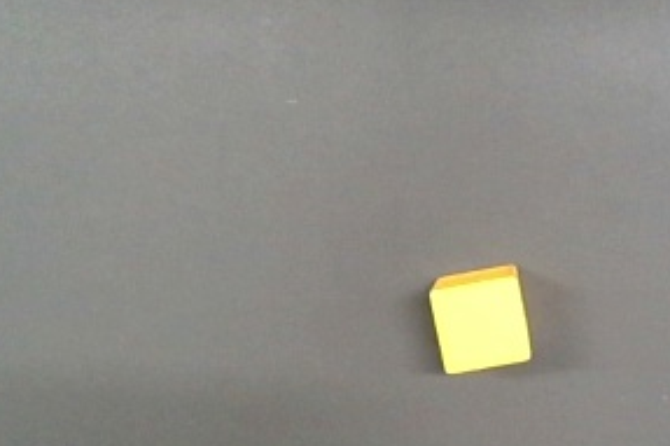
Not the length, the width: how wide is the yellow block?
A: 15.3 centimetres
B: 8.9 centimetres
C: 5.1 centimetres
C
